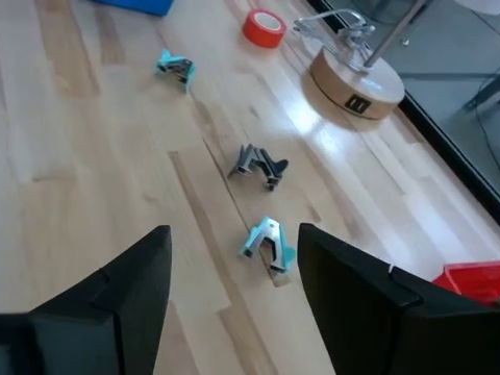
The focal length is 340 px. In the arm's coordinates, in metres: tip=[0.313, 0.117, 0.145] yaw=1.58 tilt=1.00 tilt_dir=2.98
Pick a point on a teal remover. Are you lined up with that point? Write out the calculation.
Teal remover: at (269, 242)
Spot straight below the gripper: (166, 341)
Error right in the image ≈ 0.082 m
Error up in the image ≈ 0.083 m
Image right, in the arm's axes = (cos(yaw), sin(yaw)) = (cos(1.58), sin(1.58)) = (-0.009, 1.000)
Image up, in the arm's axes = (-sin(yaw), cos(yaw)) = (-1.000, -0.009)
Move = error right × image right + error up × image up = 0.082 × (-0.009, 1.000) + 0.083 × (-1.000, -0.009) = (-0.084, 0.081) m
New position = tip + move = (0.313, 0.117) + (-0.084, 0.081) = (0.229, 0.198) m
Distance to move = √((-0.084)² + 0.081²) = 0.117 m
Lined up (within 0.02 m)? 0.117 ≥ 0.02, so no
